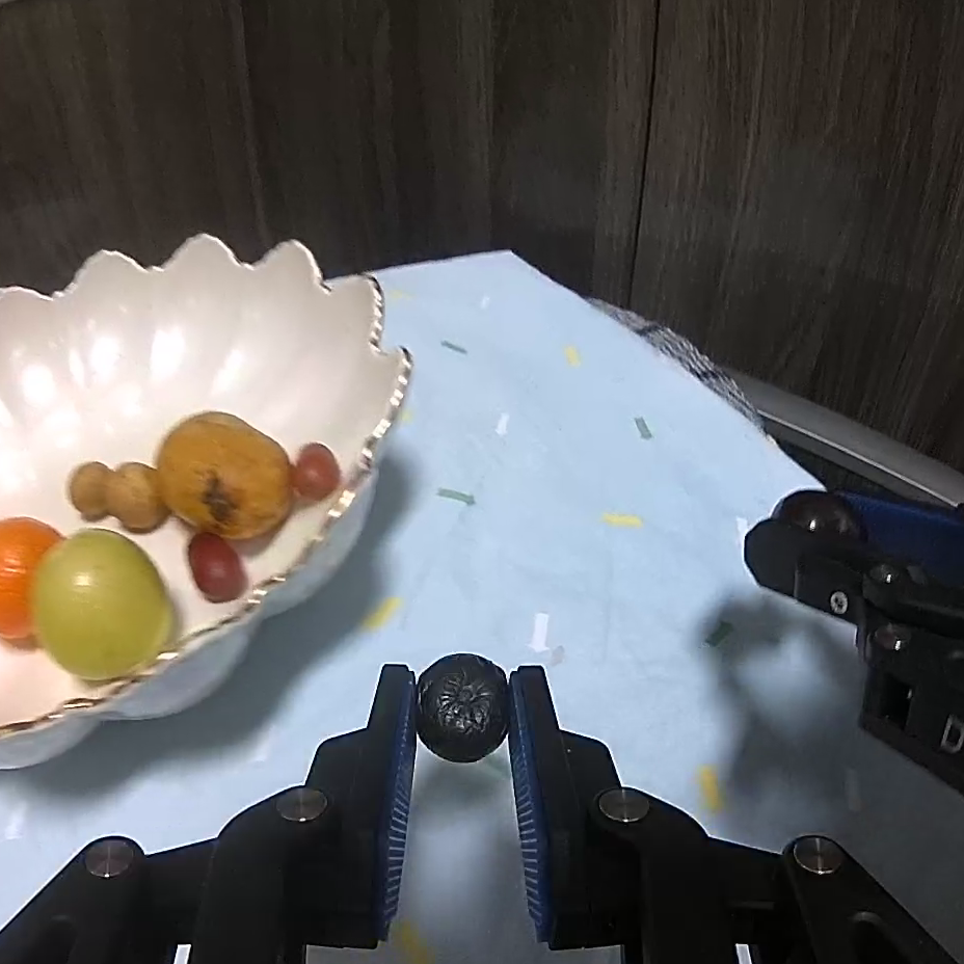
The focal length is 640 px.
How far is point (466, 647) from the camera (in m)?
0.21
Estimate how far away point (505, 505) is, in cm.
25.3
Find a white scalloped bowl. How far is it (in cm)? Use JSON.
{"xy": [73, 376], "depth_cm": 29.1}
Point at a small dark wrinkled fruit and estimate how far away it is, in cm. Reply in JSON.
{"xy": [459, 690], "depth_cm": 12.0}
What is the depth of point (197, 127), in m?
0.46
